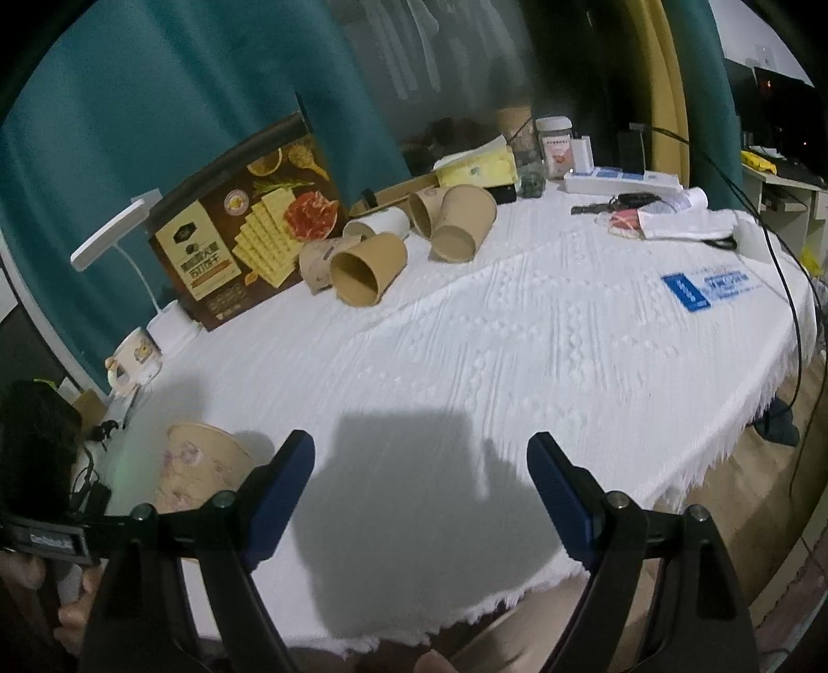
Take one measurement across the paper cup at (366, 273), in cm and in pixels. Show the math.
True size: about 9.4 cm
Opposite edges: (336, 289), (407, 253)
Apparent size = sqrt((407 - 336)^2 + (289 - 253)^2) = 80 px
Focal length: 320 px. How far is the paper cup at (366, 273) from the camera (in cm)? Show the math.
Depth = focal length * true size / apparent size = 320 * 9.4 / 80 = 37.6 cm
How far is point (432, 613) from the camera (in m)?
0.120
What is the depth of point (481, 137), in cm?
77.4
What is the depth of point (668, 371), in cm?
16.5
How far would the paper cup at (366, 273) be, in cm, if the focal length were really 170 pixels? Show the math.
Depth = focal length * true size / apparent size = 170 * 9.4 / 80 = 20.0 cm
